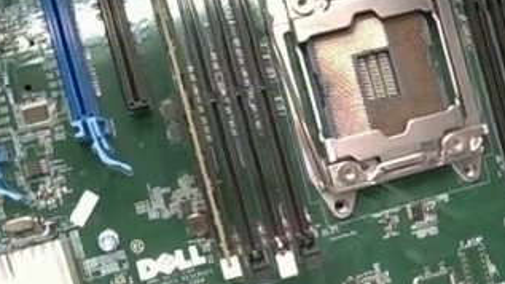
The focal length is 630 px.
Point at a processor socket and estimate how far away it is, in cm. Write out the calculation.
Pixel: (367, 42)
Opposite edges: (287, 98), (460, 49)
Size in pixels = sqrt((460 - 287)^2 + (98 - 49)^2) = 180 px
Real size: about 7.6 cm
Depth = focal length * real size / size in pixels = 630 * 7.6 / 180 = 26.6 cm
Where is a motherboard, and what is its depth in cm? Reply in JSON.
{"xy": [211, 109], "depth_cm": 24.6}
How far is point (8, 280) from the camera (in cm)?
23.2
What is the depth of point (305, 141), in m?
0.253
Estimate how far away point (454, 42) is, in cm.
26.1
